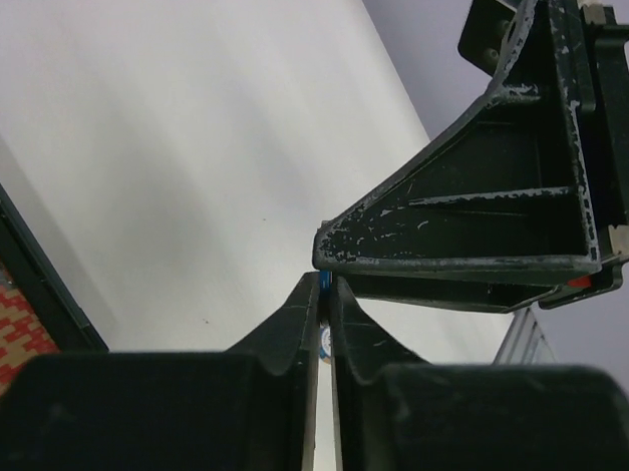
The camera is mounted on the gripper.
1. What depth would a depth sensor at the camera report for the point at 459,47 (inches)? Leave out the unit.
8.5
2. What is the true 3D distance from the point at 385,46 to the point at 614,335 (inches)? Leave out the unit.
24.9
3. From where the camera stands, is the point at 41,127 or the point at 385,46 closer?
point at 41,127
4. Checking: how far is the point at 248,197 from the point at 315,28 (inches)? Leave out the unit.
12.0
